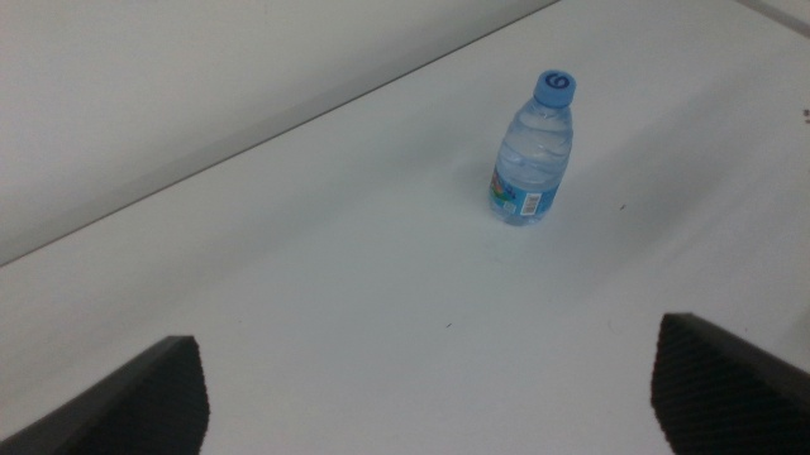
Along the gripper's pointing direction, the bottle located at (535, 145) lies ahead of the fingertips by 38.6 centimeters.
To center on the bottle located at (535, 145), the arm must translate right.
